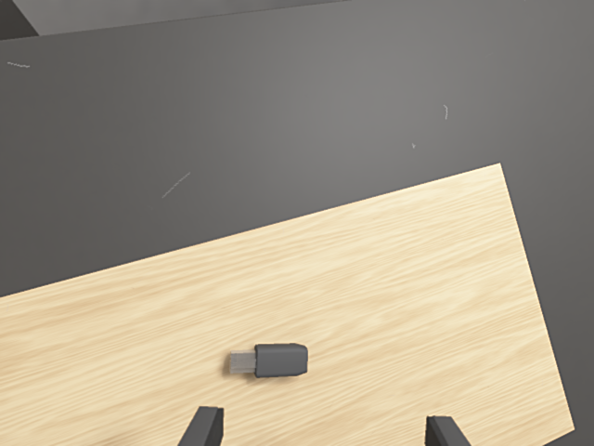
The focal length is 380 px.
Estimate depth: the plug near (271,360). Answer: approximately 22.8cm
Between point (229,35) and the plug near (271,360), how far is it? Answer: approximately 20.8cm
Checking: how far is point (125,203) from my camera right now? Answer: approximately 22.8cm
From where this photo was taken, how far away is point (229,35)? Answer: approximately 25.0cm
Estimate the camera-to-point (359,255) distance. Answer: approximately 26.0cm
